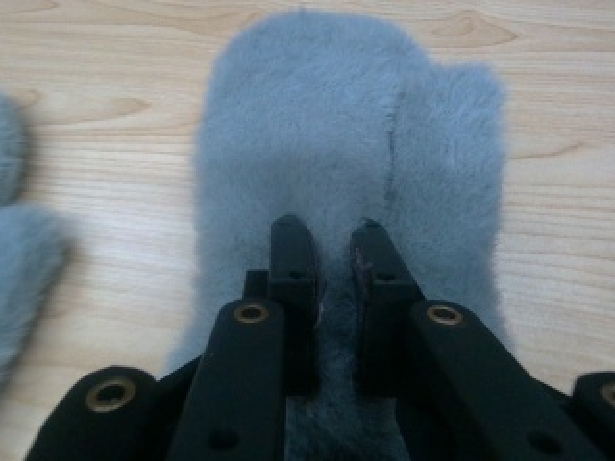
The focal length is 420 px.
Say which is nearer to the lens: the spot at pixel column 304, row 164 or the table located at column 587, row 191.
The spot at pixel column 304, row 164, I think.
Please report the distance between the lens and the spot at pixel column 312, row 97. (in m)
0.134 m from the camera.
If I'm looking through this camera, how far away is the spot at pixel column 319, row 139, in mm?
About 127 mm from the camera.
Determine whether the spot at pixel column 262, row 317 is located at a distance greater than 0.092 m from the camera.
no
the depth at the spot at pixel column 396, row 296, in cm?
The depth is 7.8 cm.
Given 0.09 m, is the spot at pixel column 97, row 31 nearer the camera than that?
no
